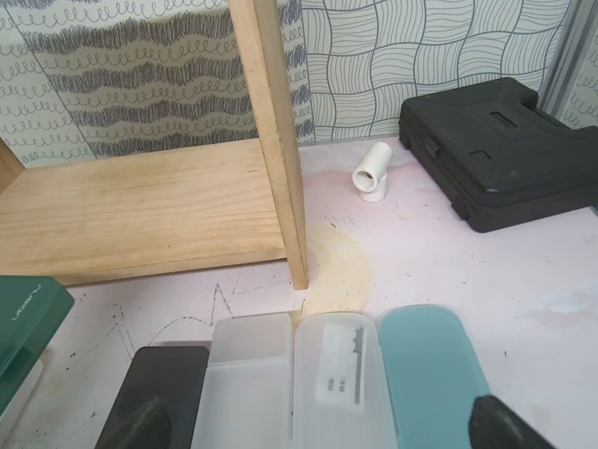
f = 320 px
<question>80 mm forward along the gripper axis — would that still leave it short of the blue case at (434, 374)?</question>
<answer>Yes</answer>
<question>Please estimate the fingertips' distance from the label at (338, 386).</question>
<answer>177 mm</answer>
<question>How far left or right should I steer the arm to line up with the blue case at (434, 374)?</question>
<answer>Right by 94 mm</answer>
